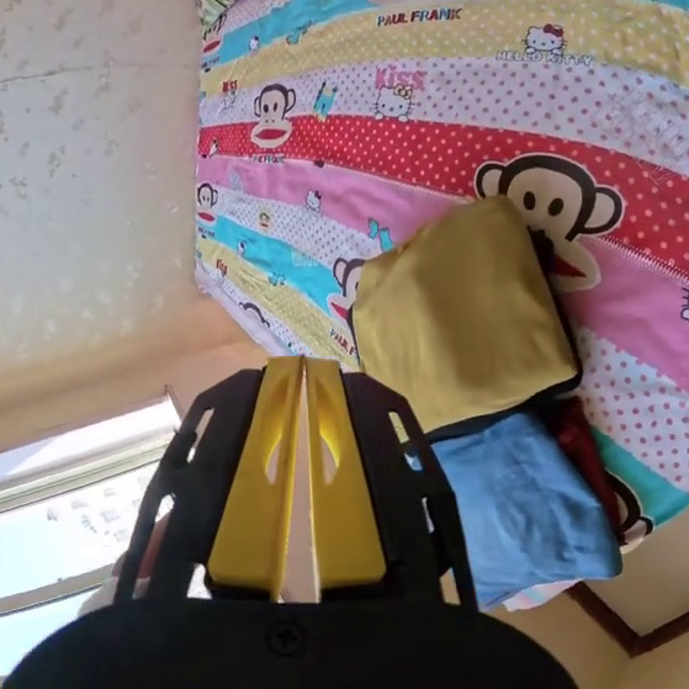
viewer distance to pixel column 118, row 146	1.024 m
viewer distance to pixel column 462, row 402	0.432 m
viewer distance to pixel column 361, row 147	0.639 m
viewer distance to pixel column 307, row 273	0.869 m
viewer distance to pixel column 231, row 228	1.145 m
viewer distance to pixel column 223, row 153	1.064 m
